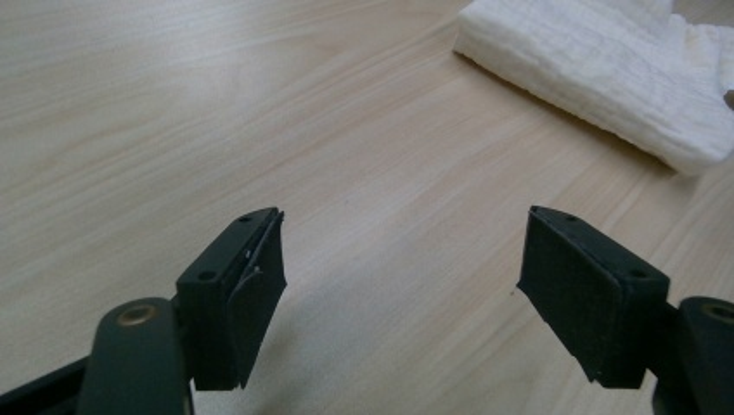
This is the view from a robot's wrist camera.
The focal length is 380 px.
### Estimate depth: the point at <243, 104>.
17.4 centimeters

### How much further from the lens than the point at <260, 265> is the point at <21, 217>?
4.8 centimeters

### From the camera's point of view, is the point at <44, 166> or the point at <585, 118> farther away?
the point at <585, 118>

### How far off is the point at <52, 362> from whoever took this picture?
11.1 centimeters

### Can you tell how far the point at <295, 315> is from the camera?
13.0 centimeters

